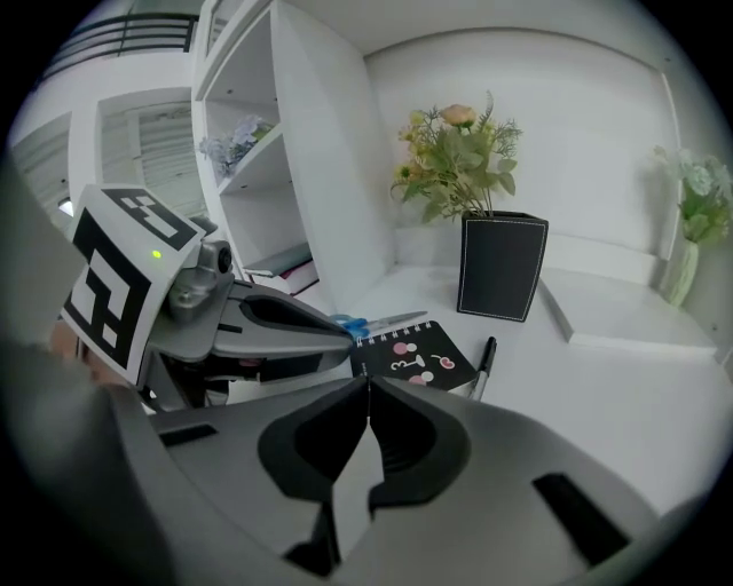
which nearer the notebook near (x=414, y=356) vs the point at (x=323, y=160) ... notebook near (x=414, y=356)
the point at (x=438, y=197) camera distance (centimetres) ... 20.2
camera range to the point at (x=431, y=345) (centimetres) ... 15.9
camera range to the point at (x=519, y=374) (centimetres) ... 11.7
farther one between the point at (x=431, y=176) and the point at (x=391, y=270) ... point at (x=391, y=270)
